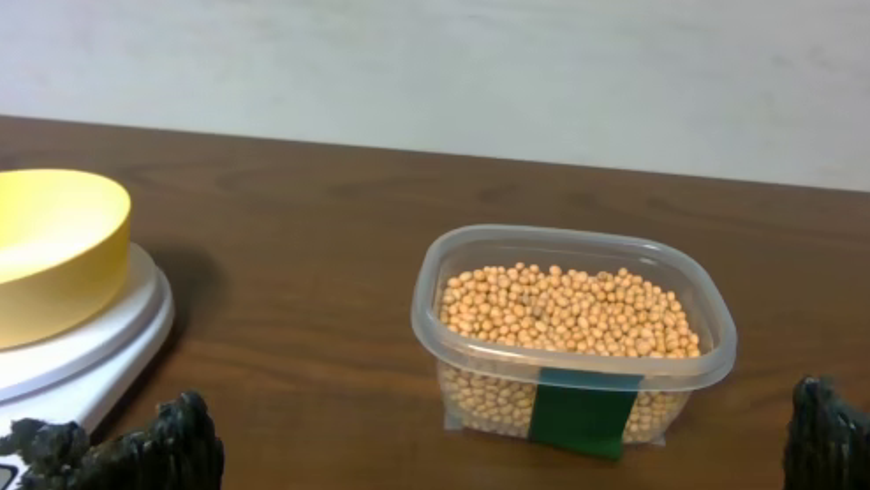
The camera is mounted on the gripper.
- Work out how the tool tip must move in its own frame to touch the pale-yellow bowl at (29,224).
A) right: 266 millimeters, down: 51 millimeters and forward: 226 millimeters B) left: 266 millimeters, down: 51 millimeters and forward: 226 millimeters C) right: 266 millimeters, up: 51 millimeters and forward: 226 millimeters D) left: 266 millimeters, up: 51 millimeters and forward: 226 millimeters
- B
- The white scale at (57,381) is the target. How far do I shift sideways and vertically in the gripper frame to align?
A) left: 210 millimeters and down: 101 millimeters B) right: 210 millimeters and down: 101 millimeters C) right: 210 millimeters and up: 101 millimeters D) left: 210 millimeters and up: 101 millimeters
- A
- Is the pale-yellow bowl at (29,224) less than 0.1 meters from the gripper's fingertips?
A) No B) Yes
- A
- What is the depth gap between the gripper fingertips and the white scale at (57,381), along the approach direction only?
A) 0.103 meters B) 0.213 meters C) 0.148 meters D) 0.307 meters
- C
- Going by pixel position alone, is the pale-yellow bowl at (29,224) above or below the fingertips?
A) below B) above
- B
